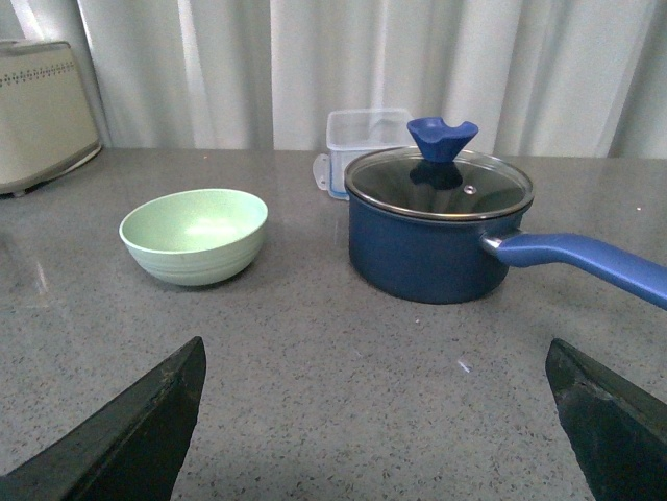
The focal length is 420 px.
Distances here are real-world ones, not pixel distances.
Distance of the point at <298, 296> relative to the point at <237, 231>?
~11.8 centimetres.
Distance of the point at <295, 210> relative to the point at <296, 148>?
~26.3 centimetres.
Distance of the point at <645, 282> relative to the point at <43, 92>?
~75.1 centimetres.
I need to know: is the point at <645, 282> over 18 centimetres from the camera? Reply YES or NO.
YES.
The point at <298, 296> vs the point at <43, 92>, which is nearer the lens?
The point at <298, 296>.
